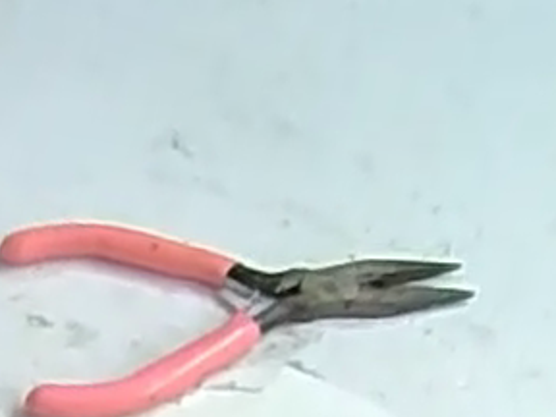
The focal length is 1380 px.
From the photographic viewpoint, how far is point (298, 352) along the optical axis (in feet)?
1.16

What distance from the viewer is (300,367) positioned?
351 millimetres

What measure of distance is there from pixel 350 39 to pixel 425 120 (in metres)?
0.04

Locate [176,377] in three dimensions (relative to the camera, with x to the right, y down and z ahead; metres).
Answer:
(-0.025, 0.041, 0.336)

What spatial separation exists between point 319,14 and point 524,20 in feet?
0.24

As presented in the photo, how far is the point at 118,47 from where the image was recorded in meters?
0.44

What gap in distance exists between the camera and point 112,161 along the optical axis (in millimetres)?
403

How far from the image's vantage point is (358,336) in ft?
1.19

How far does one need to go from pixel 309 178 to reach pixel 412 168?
3.1cm

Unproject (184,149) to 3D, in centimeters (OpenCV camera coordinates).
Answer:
(-2.8, -1.7, 41.1)

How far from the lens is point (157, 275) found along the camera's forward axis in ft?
1.20

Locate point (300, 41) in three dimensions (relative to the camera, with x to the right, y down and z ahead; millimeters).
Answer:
(7, -53, 448)

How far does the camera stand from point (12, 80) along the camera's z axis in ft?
1.40

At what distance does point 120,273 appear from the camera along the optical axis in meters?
0.36

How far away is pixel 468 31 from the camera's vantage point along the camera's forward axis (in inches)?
18.61

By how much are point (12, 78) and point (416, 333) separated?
0.498ft

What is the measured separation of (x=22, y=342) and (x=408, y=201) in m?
0.12
